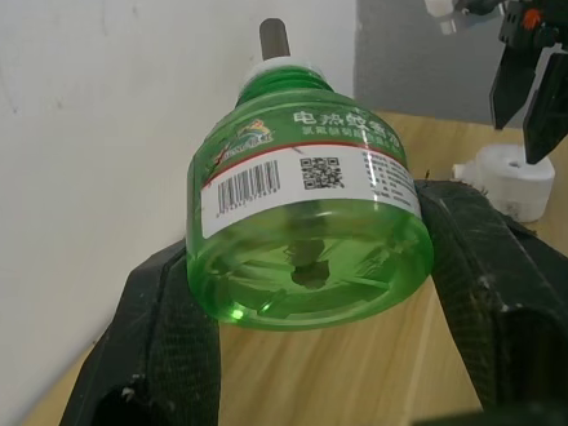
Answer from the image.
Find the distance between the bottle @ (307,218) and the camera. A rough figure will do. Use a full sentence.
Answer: The camera's distance to the bottle @ (307,218) comes out to 8 centimeters.
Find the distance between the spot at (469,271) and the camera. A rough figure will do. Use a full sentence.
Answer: The camera's distance to the spot at (469,271) comes out to 7 centimeters.
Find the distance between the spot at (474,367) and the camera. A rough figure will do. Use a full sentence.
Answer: The camera's distance to the spot at (474,367) comes out to 7 centimeters.
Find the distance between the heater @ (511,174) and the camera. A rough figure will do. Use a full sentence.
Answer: The camera's distance to the heater @ (511,174) comes out to 39 centimeters.
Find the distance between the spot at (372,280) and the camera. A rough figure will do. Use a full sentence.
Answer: The camera's distance to the spot at (372,280) comes out to 9 centimeters.
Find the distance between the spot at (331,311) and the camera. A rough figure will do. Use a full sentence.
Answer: The camera's distance to the spot at (331,311) comes out to 10 centimeters.
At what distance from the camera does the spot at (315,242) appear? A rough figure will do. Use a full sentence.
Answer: The distance between the lens and the spot at (315,242) is 8 centimeters.
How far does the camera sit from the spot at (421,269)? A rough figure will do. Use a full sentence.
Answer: The spot at (421,269) sits 8 centimeters from the camera.
